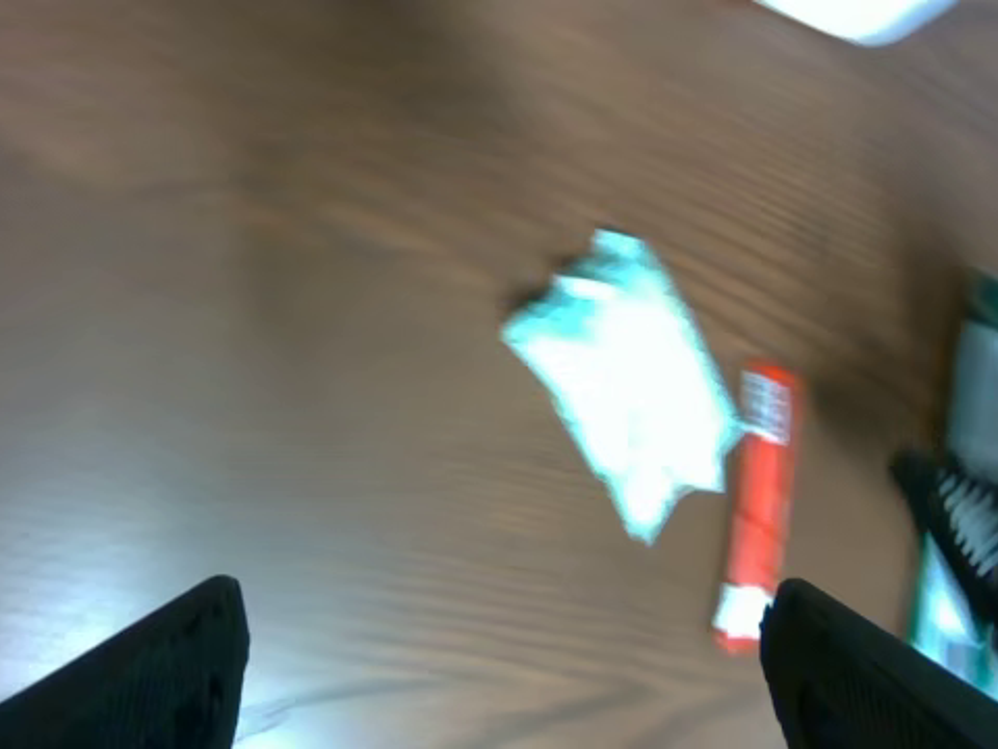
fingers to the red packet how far 32.7 cm
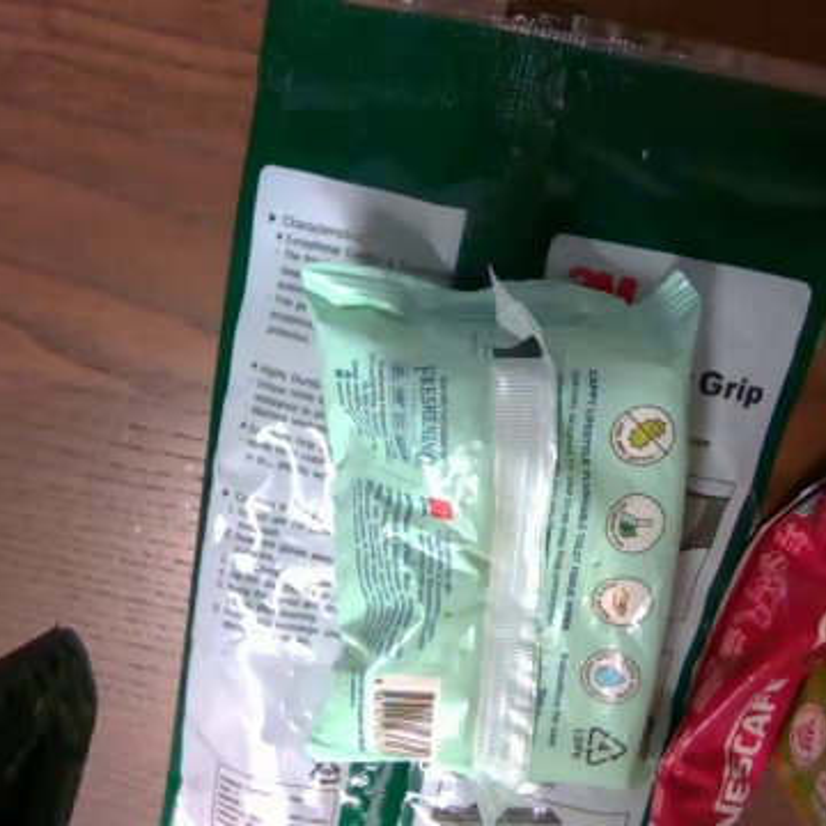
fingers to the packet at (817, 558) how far 11.4 cm
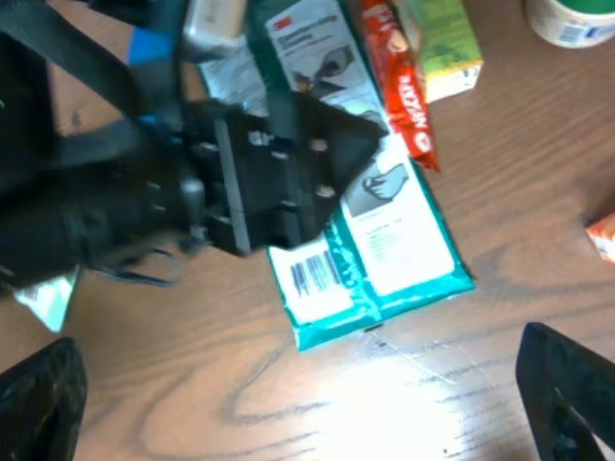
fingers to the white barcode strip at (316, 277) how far 27.4 cm
